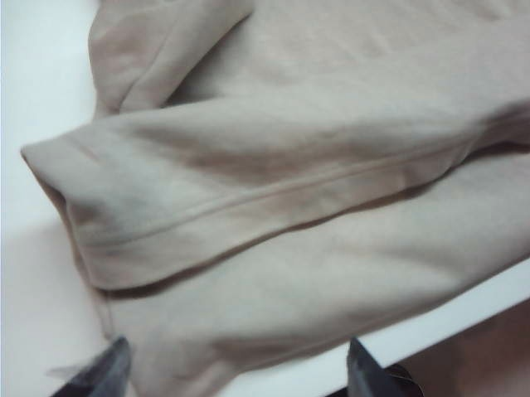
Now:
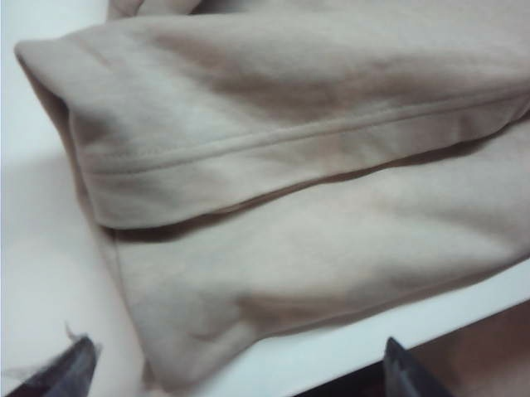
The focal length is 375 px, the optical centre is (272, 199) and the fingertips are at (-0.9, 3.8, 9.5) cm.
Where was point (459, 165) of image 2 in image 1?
[408, 207]
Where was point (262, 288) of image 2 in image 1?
[234, 331]
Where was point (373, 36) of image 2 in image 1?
[320, 111]
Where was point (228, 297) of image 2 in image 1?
[205, 342]
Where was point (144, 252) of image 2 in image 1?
[133, 306]
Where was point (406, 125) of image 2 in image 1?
[356, 179]
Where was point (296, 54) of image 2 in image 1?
[255, 132]
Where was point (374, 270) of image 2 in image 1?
[333, 307]
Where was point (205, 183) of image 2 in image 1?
[182, 245]
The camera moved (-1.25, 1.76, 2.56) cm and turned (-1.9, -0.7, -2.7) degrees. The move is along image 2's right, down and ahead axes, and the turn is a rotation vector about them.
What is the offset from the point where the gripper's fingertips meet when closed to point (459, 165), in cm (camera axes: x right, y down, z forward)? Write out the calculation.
Match in image 1: (408, 207)
Lens distortion: small
With the camera's turn undone = (408, 207) rotated by (1.9, 0.7, 2.7) degrees = (413, 201)
Disparity in x = 413 - 459 = -46 px
Pixels from centre = 413 - 272 = 141 px
Depth = (focal length * move right - pixels from centre * move ahead) / disparity = (375 * (-1.25) - 141 * 2.56) / (-46) = (-468.75 - 360.96) / (-46) = -829.71 / (-46) = 18.0 cm
Right of the camera = (x - centre x) * depth / focal length = (459 - 272) * 18.0 / 375 = 9.0 cm
Down from the camera = (y - centre y) * depth / focal length = (165 - 199) * 18.0 / 375 = -1.6 cm
Offset = (right, down, depth) - fingertips = (9.0, -1.6, 18.0) - (-0.9, 3.8, 9.5) = (9.9, -5.4, 8.5) cm
Between the fingers? no
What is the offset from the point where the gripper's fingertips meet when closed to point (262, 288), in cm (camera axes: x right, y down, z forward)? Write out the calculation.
Match in image 1: (234, 331)
Lens distortion: small
With the camera's turn undone = (234, 331) rotated by (1.9, 0.7, 2.7) degrees = (233, 315)
Disparity in x = 233 - 262 = -29 px
Pixels from centre = 233 - 272 = -39 px
Depth = (focal length * move right - pixels from centre * move ahead) / disparity = (375 * (-1.25) - (-39) * 2.56) / (-29) = (-468.75 - (-99.84)) / (-29) = -368.91 / (-29) = 12.7 cm
Right of the camera = (x - centre x) * depth / focal length = (262 - 272) * 12.7 / 375 = -0.3 cm
Down from the camera = (y - centre y) * depth / focal length = (288 - 199) * 12.7 / 375 = 3.0 cm
Offset = (right, down, depth) - fingertips = (-0.3, 3.0, 12.7) - (-0.9, 3.8, 9.5) = (0.6, -0.8, 3.2) cm
Between the fingers? no
